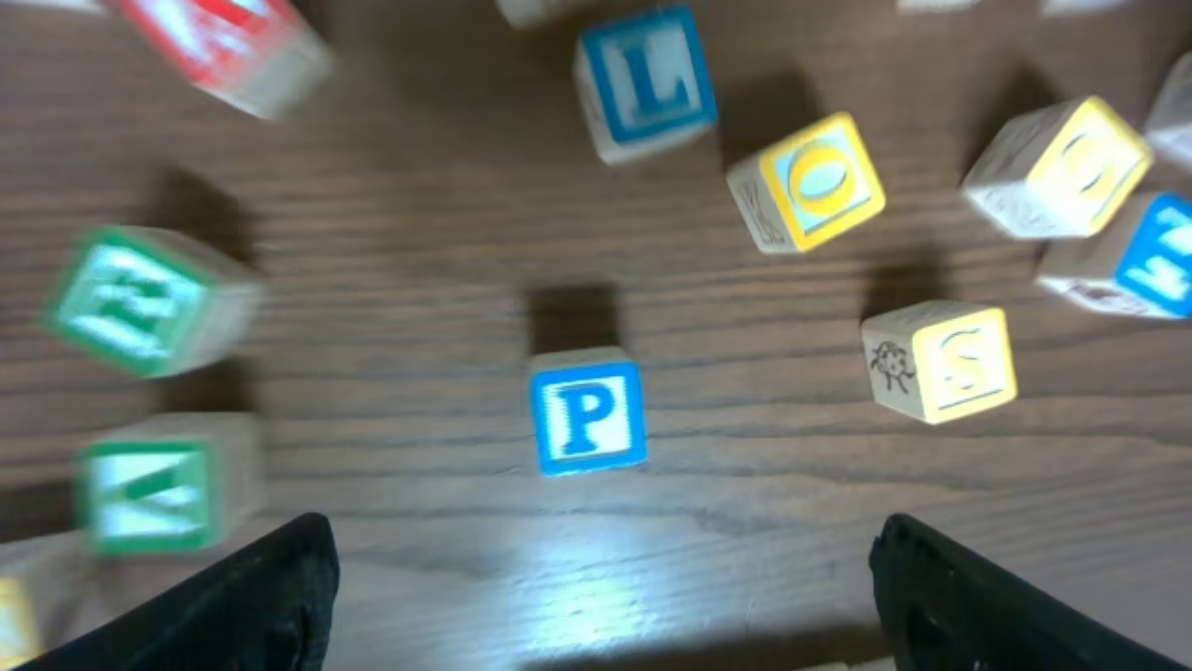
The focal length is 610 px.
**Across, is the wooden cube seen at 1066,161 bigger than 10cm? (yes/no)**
no

